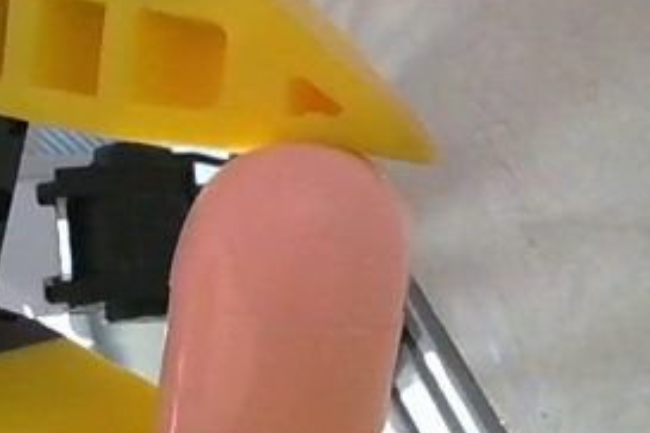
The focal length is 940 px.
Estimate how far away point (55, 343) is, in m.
0.150
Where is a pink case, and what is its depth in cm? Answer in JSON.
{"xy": [282, 305], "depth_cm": 8.0}
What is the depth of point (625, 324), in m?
0.326
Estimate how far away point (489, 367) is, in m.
0.394
